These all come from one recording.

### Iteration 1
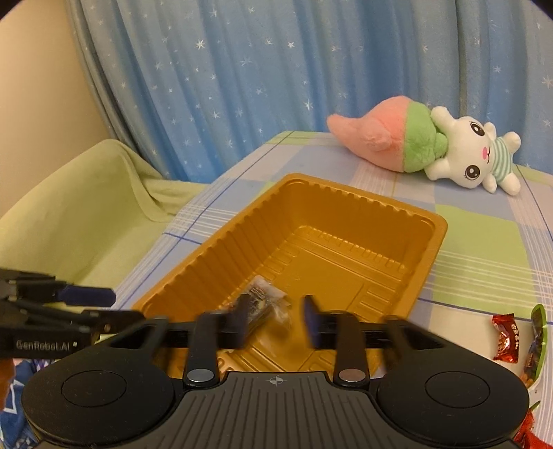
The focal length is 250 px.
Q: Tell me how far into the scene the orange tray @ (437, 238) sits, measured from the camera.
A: Close to 20.8 centimeters.
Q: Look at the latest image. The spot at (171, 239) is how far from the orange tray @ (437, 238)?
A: Roughly 38.4 centimeters.

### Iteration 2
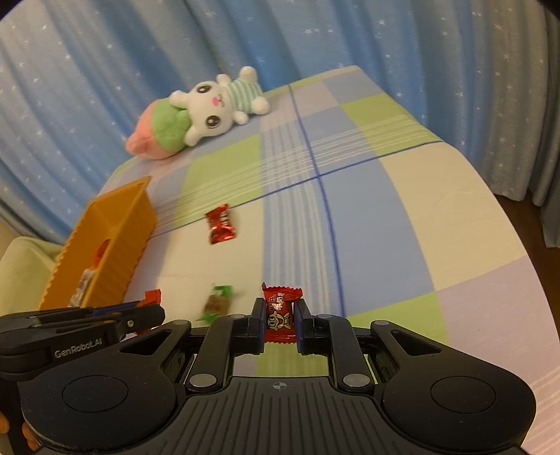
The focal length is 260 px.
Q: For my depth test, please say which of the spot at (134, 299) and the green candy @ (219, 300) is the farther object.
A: The spot at (134, 299) is deeper.
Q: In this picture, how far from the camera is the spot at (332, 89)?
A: Depth: 44.7 centimeters.
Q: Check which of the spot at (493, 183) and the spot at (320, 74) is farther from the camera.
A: I'd go with the spot at (493, 183).

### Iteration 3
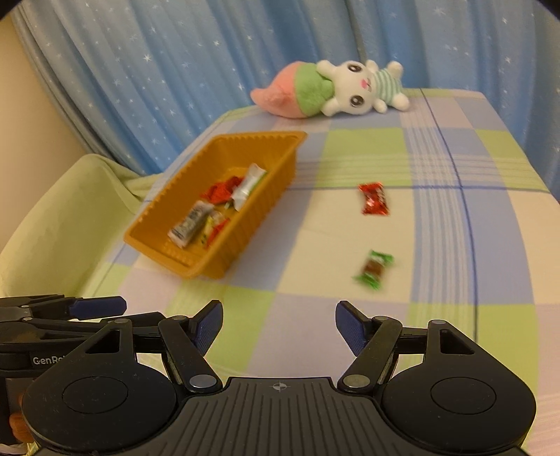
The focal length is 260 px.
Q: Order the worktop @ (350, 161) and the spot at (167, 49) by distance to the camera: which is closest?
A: The worktop @ (350, 161) is closer.
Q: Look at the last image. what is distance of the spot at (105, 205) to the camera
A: About 114.8 centimeters.

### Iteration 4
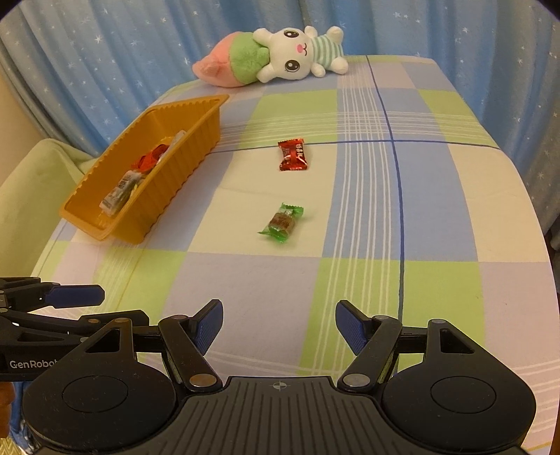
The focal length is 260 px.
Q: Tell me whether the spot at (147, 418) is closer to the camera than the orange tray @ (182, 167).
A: yes
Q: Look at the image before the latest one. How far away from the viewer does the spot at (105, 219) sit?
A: Roughly 116.6 centimeters from the viewpoint.
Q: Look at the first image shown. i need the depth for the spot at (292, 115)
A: Estimated at 68.8 centimeters.
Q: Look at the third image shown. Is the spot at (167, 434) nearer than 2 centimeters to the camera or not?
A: no
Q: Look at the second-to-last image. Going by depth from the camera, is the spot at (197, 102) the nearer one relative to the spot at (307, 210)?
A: no
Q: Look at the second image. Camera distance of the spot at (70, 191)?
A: Close to 90.5 centimeters.
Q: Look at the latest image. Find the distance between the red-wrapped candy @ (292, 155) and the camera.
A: Roughly 30.5 centimeters from the viewpoint.
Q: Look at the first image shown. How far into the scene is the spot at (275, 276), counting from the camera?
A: 30.7 centimeters or so.
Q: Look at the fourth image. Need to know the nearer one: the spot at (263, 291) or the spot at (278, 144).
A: The spot at (263, 291) is closer to the camera.
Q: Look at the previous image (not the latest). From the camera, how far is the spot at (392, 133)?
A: 41.5 centimeters.
